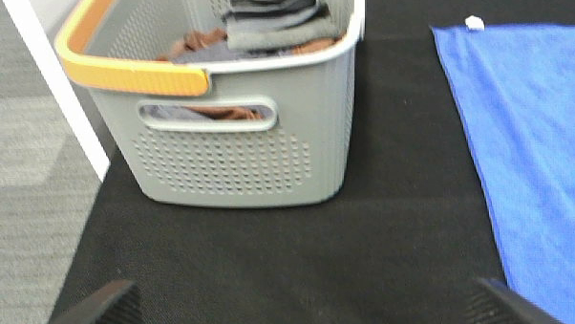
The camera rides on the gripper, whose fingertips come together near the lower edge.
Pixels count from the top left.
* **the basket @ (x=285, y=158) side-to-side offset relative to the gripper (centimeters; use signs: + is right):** -1.3
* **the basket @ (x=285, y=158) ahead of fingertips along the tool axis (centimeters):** 33.2
